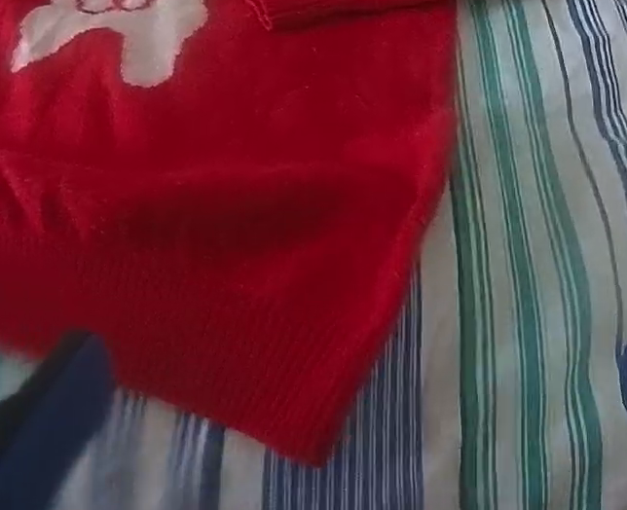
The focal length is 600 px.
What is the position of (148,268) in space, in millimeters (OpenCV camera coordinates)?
(-60, 6, 213)

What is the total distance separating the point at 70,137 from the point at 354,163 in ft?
0.414

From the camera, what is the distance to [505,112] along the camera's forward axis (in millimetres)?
239

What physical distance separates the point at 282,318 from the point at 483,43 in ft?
0.522

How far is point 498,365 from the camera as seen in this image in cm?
19.2

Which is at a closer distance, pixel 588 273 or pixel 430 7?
pixel 588 273

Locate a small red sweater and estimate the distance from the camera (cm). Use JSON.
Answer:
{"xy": [159, 114], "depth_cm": 24.5}

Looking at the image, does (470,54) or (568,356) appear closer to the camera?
(568,356)

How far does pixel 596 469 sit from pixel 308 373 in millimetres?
100

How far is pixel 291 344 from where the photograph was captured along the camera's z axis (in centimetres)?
19.7

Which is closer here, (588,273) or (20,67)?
(588,273)

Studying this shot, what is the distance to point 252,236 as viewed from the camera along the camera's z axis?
0.216 metres

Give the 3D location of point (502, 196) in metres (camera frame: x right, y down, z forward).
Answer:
(0.074, -0.022, 0.223)

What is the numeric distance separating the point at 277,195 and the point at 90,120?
0.098 m

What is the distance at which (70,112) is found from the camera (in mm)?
252

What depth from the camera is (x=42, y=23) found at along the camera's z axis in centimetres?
28.2

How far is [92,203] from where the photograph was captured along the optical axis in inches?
8.73

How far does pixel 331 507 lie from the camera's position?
0.573 feet
